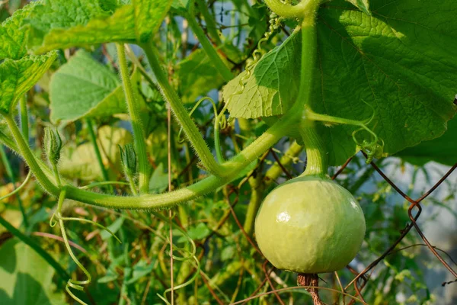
- the flower bud seen at (52,145) size along longest axis (centimetres): 3.0
- estimated width of the flower bud seen at (52,145) (centimetres): 1.4
- the young green pumpkin seen at (310,226) width (centimetres): 8.2
- estimated depth of the flower bud seen at (52,145) (centimetres): 60.1
